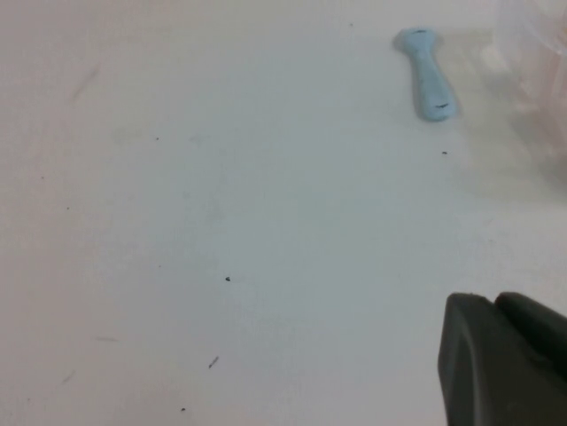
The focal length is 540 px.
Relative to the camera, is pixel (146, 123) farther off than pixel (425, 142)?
Yes

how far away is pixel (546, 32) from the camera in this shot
~38.1 cm

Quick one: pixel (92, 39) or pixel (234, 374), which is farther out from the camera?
Pixel (92, 39)

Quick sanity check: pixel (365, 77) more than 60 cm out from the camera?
No

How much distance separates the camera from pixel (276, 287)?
~29.7 cm

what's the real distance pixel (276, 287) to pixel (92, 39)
~41.0 cm

